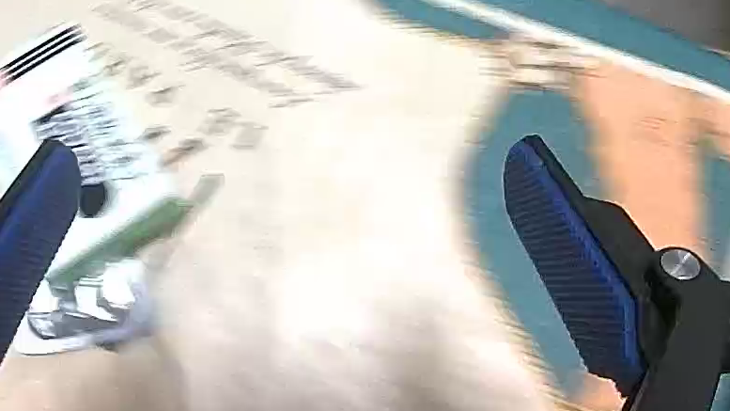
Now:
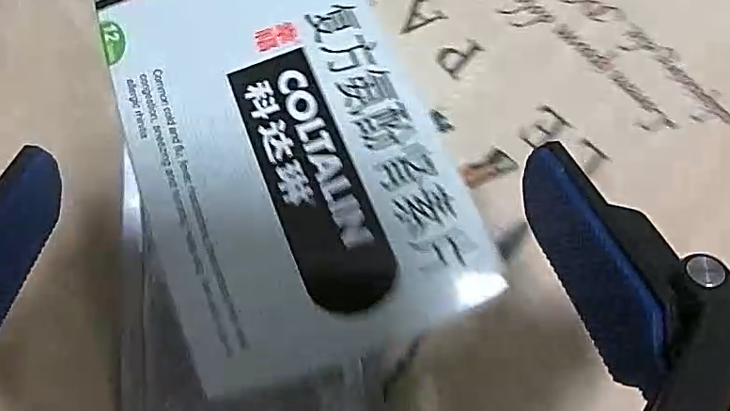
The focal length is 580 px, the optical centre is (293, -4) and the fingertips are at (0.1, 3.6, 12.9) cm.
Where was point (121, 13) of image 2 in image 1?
out of view
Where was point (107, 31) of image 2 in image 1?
out of view
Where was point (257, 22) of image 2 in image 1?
[50, 96]
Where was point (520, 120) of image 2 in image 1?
[198, 120]
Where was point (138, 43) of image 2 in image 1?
out of view
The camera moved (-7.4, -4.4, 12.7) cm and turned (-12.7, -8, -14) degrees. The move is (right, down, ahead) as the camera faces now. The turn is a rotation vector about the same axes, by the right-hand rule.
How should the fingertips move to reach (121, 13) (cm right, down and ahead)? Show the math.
Same point in image 1: out of view, so can't triangulate
Depth ≈ 15.3 cm
Right of the camera ≈ -4.7 cm
Down from the camera ≈ 0.5 cm
Offset = (right, down, depth) − fingertips = (-4.7, 0.5, 15.3) − (0.1, 3.6, 12.9) = (-4.8, -3.1, 2.4) cm
Would the fingertips close on that exact spot? no
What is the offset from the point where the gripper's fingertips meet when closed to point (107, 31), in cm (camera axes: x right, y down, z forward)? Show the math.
Same point in image 1: out of view, so can't triangulate
Depth ≈ 15.1 cm
Right of the camera ≈ -5.0 cm
Down from the camera ≈ 1.0 cm
Offset = (right, down, depth) − fingertips = (-5.0, 1.0, 15.1) − (0.1, 3.6, 12.9) = (-5.1, -2.6, 2.2) cm
Would the fingertips close on that exact spot? no
